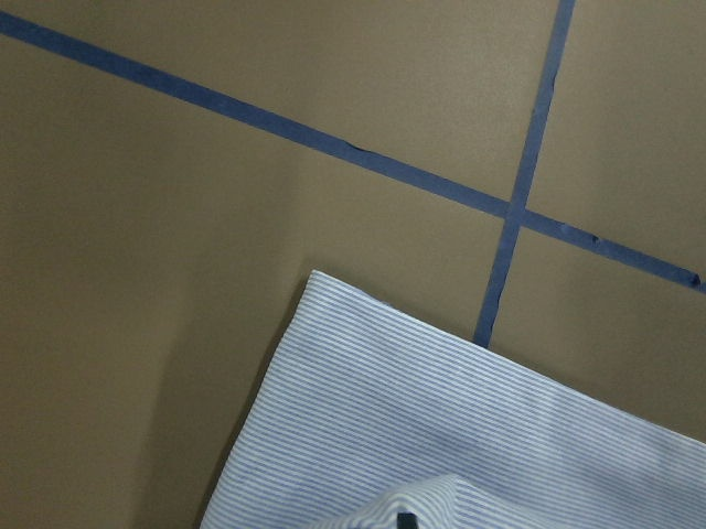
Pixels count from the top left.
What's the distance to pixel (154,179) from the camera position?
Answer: 24.2 cm.
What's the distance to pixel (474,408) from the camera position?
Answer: 24.7 cm.
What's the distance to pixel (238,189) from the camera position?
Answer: 25.1 cm.
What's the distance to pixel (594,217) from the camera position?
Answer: 29.3 cm.
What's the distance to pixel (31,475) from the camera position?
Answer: 22.4 cm.
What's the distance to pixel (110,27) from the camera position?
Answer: 24.2 cm.
